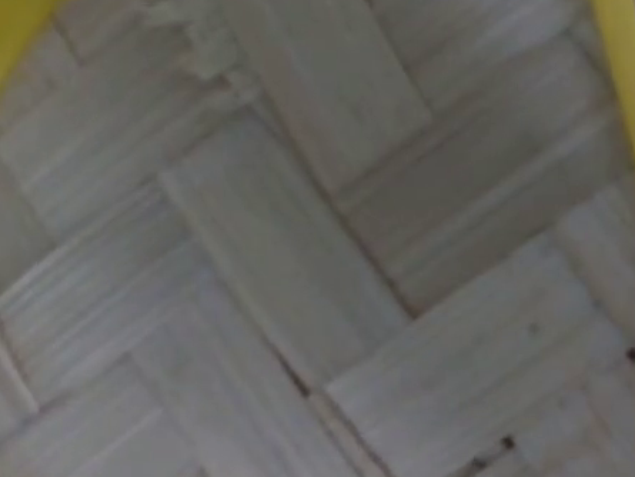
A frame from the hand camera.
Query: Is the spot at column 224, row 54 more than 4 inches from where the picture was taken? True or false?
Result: True
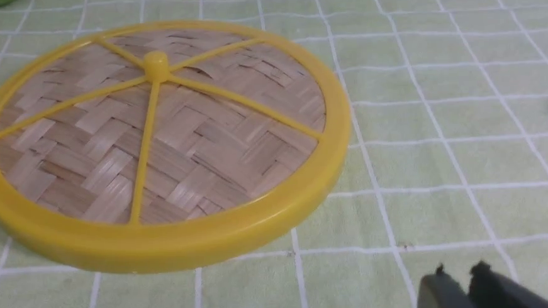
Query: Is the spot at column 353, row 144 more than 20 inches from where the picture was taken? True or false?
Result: False
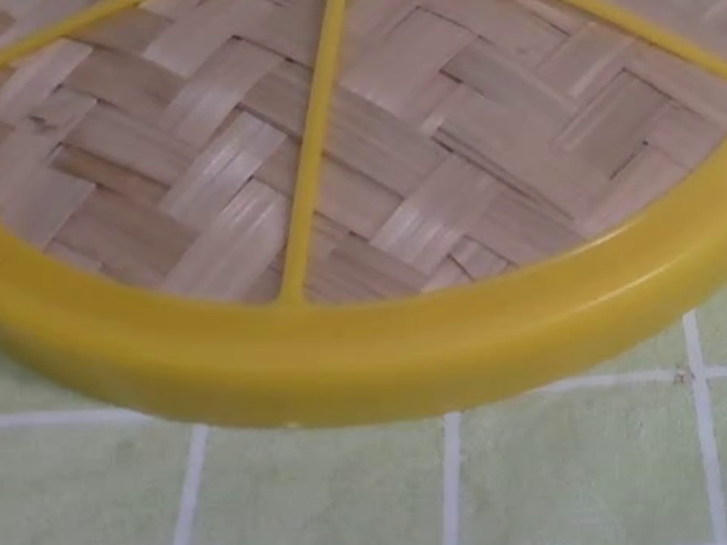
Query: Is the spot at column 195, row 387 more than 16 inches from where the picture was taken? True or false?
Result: False
